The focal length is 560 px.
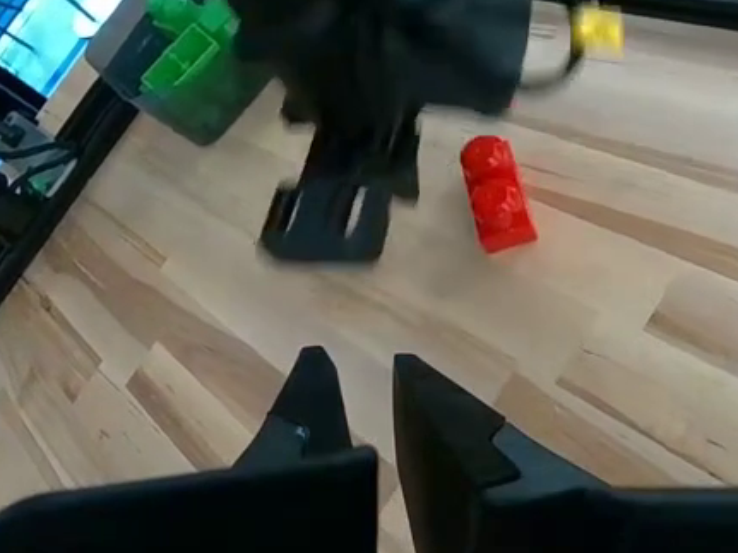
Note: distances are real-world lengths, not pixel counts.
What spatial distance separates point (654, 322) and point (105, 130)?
52.8cm

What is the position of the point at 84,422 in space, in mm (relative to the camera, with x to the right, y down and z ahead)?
(-228, 117, 436)

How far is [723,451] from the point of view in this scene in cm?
25.7

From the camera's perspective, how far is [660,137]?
1.066ft

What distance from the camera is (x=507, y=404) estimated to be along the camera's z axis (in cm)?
30.5

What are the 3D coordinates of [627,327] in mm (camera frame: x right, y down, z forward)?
(134, 27, 294)

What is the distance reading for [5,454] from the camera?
0.463 meters

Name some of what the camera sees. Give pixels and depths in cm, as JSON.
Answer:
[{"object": "red block", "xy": [495, 194], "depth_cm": 31.6}]

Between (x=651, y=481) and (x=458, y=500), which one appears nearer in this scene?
(x=458, y=500)

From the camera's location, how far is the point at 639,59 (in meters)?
0.349

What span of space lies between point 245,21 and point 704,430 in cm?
27.0

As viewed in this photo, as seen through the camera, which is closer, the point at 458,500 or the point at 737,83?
the point at 458,500

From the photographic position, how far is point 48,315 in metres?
0.509

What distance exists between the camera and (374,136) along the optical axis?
0.263m

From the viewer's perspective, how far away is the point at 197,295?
0.436 m

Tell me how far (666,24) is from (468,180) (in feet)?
0.527

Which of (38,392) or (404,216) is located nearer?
(404,216)

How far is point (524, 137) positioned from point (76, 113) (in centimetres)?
48.0
